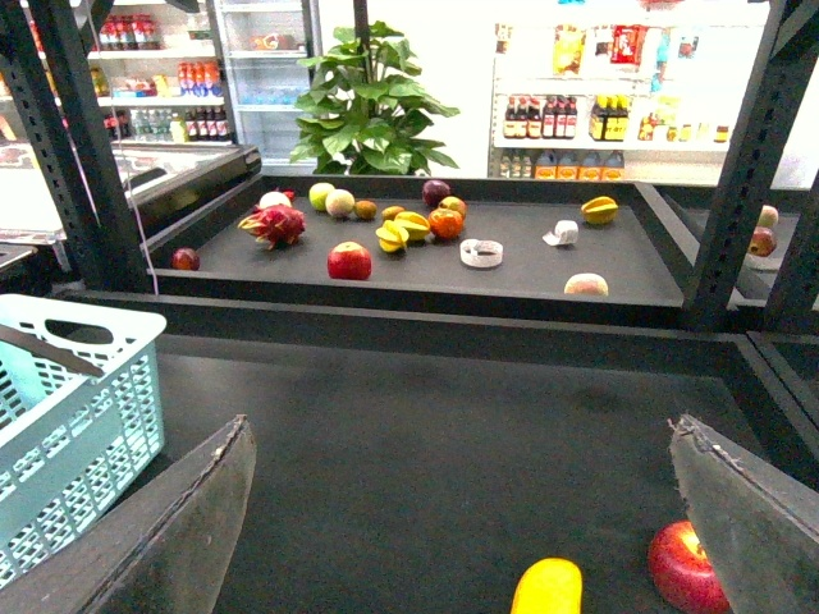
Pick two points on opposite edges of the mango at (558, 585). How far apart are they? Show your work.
Actual span ≈ 6.0 cm
Edges: (517, 585), (582, 585)
Span in pixels = 582 − 517 = 65 px
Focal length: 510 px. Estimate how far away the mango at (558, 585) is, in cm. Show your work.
Distance = focal length × actual span / span in pixels = 510 × 6.0 / 65 = 47.1 cm
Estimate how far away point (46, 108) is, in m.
0.80
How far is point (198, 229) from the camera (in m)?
1.25
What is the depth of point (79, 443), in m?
0.49
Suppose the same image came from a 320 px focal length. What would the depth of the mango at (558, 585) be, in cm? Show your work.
Distance = focal length × actual span / span in pixels = 320 × 6.0 / 65 = 29.5 cm
